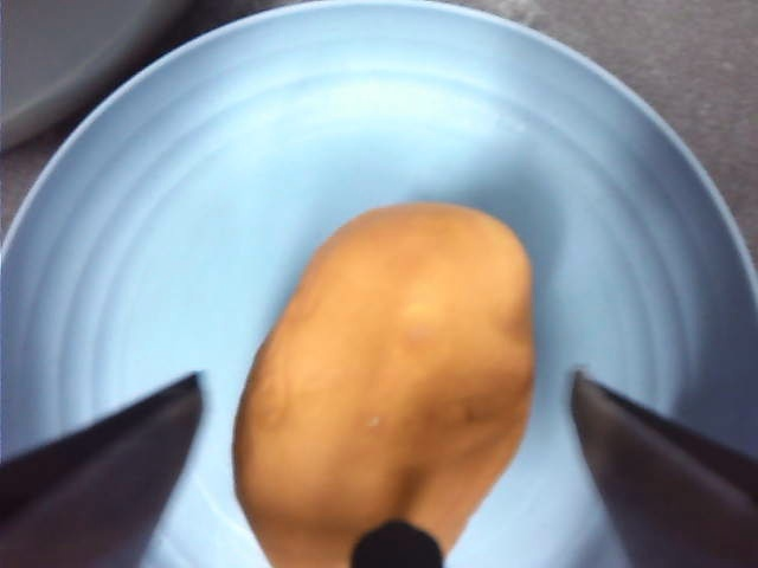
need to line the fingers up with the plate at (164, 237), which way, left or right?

Hmm, left.

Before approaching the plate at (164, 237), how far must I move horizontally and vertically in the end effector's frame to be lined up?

Shift 2.6 inches to the left and 1.1 inches up.

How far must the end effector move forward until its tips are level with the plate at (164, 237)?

The plate at (164, 237): 1.5 inches.

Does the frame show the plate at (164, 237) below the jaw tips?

No.

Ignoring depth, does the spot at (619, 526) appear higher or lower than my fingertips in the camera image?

The spot at (619, 526) is lower in the camera image.

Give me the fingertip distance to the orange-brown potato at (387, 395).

The orange-brown potato at (387, 395) is 1.4 inches away.

